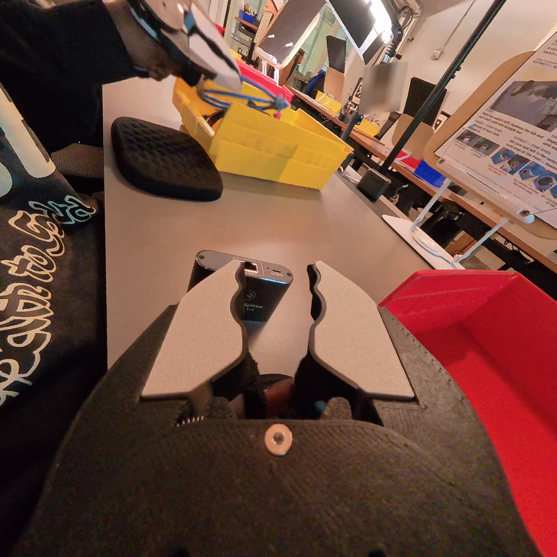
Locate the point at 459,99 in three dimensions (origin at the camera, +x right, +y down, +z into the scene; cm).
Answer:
(298.5, -296.1, 386.3)

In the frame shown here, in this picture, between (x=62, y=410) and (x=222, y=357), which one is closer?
(x=222, y=357)

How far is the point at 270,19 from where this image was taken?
9.578 ft

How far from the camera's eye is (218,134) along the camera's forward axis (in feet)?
1.09

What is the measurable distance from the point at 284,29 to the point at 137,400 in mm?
1473

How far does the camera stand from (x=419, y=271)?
0.17 m

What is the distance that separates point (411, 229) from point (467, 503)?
689 millimetres

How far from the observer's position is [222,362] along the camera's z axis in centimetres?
7.1

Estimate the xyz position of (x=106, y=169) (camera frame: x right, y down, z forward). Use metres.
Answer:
(-0.197, -0.124, 0.267)

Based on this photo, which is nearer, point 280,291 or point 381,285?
point 280,291

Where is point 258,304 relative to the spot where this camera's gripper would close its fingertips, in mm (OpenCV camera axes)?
(-16, 30, 50)

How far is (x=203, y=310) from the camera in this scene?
0.295ft

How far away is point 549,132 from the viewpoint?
411 millimetres

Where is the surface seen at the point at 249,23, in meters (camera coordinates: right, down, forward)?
(-0.440, -3.936, 3.601)

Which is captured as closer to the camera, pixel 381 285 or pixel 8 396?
pixel 8 396

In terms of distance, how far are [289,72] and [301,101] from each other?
1.42m

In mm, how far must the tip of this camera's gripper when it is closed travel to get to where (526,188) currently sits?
550

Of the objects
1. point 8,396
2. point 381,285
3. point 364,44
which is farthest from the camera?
point 364,44

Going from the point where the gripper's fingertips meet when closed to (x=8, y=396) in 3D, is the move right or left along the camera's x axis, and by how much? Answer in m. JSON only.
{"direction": "left", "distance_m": 0.141}

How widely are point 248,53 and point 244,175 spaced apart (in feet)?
16.64

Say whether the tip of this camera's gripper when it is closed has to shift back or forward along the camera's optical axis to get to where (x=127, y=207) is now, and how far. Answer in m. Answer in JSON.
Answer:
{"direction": "forward", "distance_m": 0.096}

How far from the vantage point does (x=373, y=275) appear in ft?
1.20

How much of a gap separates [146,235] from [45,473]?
0.18m

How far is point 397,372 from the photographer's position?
6.8 cm

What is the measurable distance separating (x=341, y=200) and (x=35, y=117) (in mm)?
518

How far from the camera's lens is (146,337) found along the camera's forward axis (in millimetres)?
79

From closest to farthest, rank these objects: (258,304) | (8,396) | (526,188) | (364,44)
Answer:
(8,396) → (258,304) → (526,188) → (364,44)
